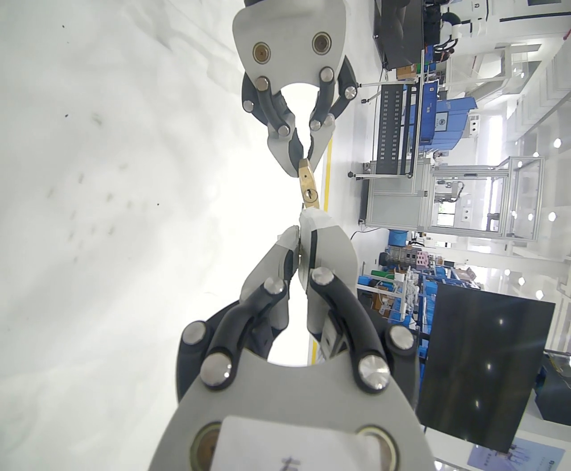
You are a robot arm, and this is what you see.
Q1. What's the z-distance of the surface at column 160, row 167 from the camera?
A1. Approx. 0.204m

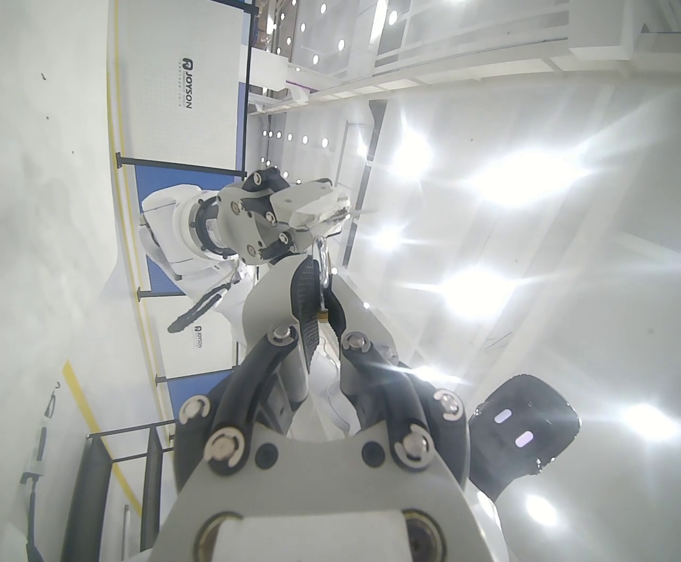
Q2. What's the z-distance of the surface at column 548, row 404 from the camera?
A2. Approx. 0.473m

